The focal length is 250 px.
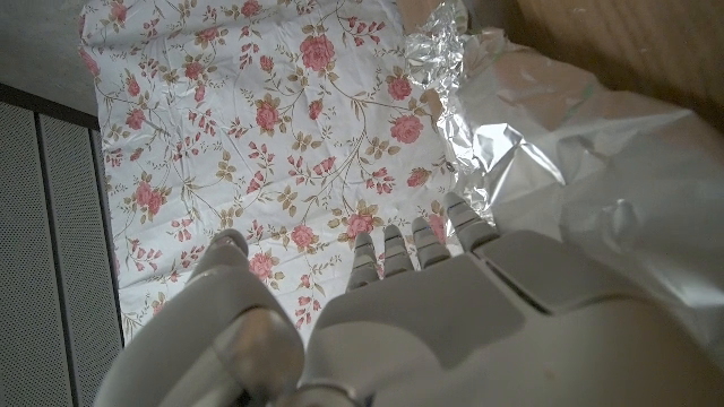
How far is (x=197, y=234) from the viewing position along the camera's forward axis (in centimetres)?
62.2

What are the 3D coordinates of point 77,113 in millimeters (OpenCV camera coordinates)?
(-1392, -441, 1258)

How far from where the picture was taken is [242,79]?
2.027 ft

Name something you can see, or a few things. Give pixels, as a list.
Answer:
- foil (543, 148)

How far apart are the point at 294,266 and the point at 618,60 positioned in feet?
1.744

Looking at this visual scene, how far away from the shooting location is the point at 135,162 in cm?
67.7

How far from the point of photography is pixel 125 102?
713 millimetres

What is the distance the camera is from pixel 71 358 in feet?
3.371

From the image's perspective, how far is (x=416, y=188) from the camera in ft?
1.679

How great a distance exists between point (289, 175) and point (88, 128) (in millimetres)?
1452

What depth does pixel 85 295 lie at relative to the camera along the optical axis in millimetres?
1116

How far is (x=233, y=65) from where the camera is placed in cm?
63.1

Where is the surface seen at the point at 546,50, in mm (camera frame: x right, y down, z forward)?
(127, -97, 167)

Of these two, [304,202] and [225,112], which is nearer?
[304,202]

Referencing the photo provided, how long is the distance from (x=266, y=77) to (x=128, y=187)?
0.462 metres

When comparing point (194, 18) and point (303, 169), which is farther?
point (194, 18)

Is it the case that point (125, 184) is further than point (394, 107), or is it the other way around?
point (125, 184)

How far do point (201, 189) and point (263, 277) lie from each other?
0.259 metres
